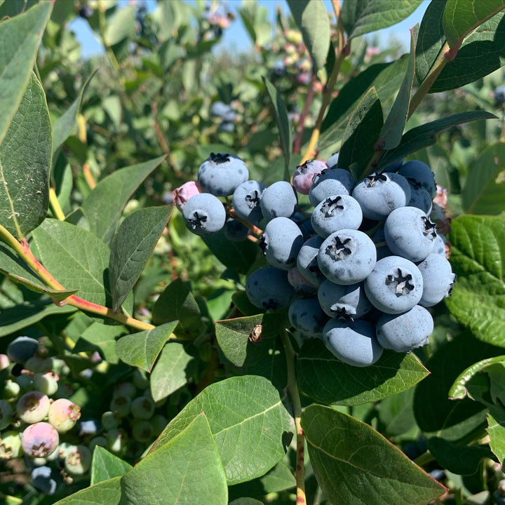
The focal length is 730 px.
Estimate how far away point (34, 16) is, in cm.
16.2
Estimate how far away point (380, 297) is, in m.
0.20
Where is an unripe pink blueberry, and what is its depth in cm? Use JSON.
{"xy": [40, 440], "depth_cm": 25.7}
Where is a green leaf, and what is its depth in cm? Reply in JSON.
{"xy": [240, 424], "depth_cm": 22.0}
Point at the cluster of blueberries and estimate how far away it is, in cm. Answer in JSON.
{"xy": [334, 250], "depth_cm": 19.9}
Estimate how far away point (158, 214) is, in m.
0.23
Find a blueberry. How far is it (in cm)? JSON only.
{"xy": [394, 285], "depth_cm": 19.8}
